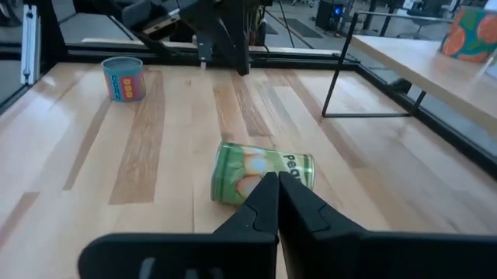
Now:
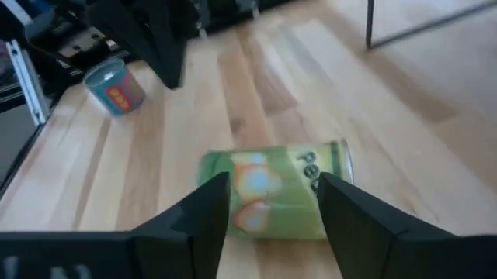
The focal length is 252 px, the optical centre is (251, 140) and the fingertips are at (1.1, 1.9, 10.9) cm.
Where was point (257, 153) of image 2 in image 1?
[257, 148]
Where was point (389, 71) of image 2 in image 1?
[333, 134]
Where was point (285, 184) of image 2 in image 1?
[273, 169]
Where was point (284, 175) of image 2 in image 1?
[275, 163]
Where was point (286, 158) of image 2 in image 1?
[277, 155]
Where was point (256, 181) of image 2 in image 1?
[258, 163]
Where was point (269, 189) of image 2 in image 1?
[265, 169]
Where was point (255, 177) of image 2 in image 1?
[258, 161]
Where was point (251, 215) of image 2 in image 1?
[247, 182]
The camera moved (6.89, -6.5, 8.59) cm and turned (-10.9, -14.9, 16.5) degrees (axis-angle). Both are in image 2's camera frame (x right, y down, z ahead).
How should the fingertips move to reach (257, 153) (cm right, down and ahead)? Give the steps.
Match in image 1: (257, 148)
Lens distortion: small
Corrected for the turn = (257, 148) rotated by (10.9, 14.9, -16.5) degrees = (319, 87)
Parallax in y = 87 - 153 = -66 px
Pixels from centre = 87 - 140 = -53 px
Depth = (focal length × move down - pixels from centre × move ahead) / parallax = (252 × (-6.5) - (-53) × 8.59) / (-66) = (-1638 - (-455.27)) / (-66) = -1182.73 / (-66) = 17.9 cm
Right of the camera = (x - centre x) × depth / focal length = (257 - 251) × 17.9 / 252 = 0.4 cm
Down from the camera = (y - centre y) × depth / focal length = (153 - 140) × 17.9 / 252 = 0.9 cm
From the fingertips = (right, down, depth) - fingertips = (0.4, 0.9, 17.9) - (1.1, 1.9, 10.9) = (-0.7, -1.0, 7.0) cm
Between the fingers? no
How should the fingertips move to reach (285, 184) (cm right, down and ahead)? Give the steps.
Match in image 1: (273, 169)
Lens distortion: small
Corrected for the turn = (273, 169) rotated by (10.9, 14.9, -16.5) degrees = (342, 104)
Parallax in y = 104 - 184 = -80 px
Pixels from centre = 104 - 140 = -36 px
Depth = (focal length × move down - pixels from centre × move ahead) / parallax = (252 × (-6.5) - (-36) × 8.59) / (-80) = (-1638 - (-309.24)) / (-80) = -1328.76 / (-80) = 16.6 cm
Right of the camera = (x - centre x) × depth / focal length = (285 - 251) × 16.6 / 252 = 2.2 cm
Down from the camera = (y - centre y) × depth / focal length = (184 - 140) × 16.6 / 252 = 2.9 cm
From the fingertips = (right, down, depth) - fingertips = (2.2, 2.9, 16.6) - (1.1, 1.9, 10.9) = (1.1, 1.0, 5.7) cm
Between the fingers? no
